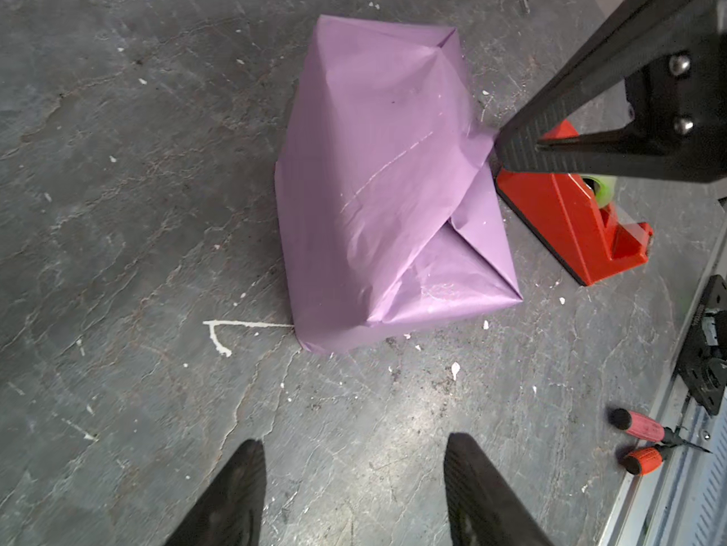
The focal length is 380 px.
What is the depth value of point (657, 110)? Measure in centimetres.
approx. 14.8 cm
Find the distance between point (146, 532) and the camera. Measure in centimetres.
approx. 20.2 cm
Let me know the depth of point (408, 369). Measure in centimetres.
approx. 29.4 cm
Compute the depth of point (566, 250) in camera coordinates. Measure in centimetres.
approx. 39.1 cm
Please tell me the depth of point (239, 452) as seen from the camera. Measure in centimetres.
approx. 8.9 cm
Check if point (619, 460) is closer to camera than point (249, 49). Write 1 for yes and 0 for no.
0
